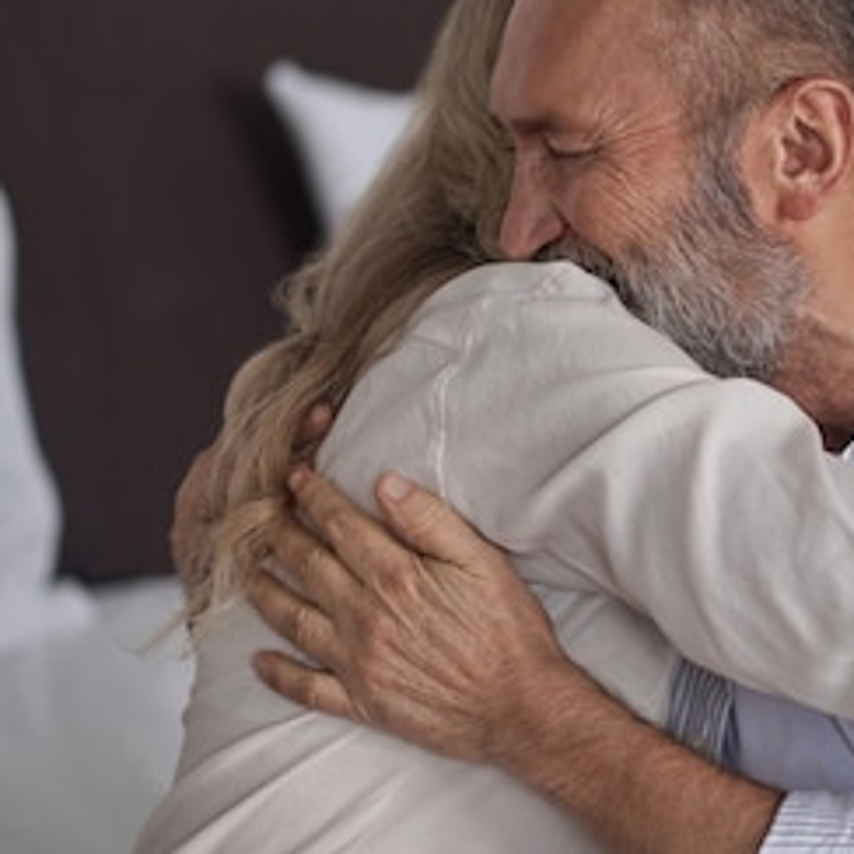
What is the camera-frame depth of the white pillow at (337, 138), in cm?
310.5
